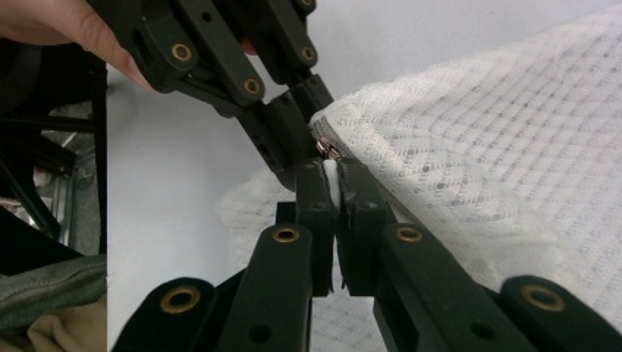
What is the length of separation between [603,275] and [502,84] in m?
0.089

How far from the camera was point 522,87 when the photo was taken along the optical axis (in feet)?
0.495

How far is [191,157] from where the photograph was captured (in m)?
0.196

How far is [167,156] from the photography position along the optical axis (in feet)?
0.664

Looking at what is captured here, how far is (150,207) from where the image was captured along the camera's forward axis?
0.189 metres

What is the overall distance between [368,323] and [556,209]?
87mm

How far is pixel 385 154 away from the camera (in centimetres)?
9.9

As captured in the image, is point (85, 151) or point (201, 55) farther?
point (85, 151)

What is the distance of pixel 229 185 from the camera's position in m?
0.179

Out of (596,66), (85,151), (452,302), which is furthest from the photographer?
(85,151)

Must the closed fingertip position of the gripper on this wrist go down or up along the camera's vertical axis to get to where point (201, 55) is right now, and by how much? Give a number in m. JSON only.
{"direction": "up", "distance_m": 0.044}

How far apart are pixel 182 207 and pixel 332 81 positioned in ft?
0.373

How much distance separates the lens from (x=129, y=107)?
23.5 centimetres

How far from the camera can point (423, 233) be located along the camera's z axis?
7.2cm

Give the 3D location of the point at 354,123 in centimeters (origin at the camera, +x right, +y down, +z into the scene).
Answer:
(1.3, -1.6, 9.7)

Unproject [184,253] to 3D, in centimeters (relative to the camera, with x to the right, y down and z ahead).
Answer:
(-6.7, 4.1, 16.9)

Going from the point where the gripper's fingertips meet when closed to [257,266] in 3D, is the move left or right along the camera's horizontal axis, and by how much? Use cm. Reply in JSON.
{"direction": "left", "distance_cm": 1.9}

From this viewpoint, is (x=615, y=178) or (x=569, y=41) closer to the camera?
(x=615, y=178)

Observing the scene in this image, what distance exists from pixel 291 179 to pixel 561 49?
147mm

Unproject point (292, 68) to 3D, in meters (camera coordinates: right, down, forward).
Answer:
(-0.007, -0.041, 0.122)

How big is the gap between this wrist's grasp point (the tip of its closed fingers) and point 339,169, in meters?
0.019

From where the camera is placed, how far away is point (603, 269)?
0.112 metres

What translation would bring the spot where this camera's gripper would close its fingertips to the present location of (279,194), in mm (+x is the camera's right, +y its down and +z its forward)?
(-25, 3, 53)

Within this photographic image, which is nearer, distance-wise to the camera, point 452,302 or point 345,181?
point 452,302

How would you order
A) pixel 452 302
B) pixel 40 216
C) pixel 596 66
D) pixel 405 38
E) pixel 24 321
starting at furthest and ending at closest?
pixel 40 216
pixel 24 321
pixel 405 38
pixel 596 66
pixel 452 302

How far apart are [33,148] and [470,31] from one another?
1407 millimetres

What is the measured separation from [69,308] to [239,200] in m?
0.242
